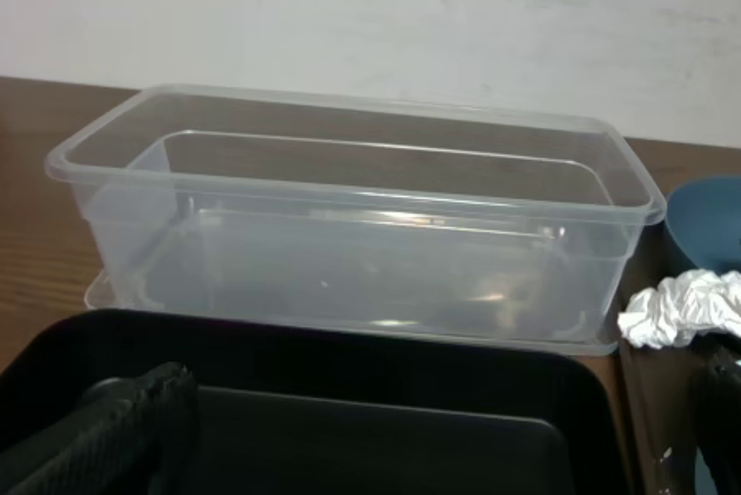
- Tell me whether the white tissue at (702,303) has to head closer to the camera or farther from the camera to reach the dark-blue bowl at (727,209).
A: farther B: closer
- A
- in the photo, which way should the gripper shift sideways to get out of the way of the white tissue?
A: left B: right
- A
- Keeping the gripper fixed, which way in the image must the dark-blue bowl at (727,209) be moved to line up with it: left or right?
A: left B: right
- A
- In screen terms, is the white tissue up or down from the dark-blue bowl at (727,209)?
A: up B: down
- B
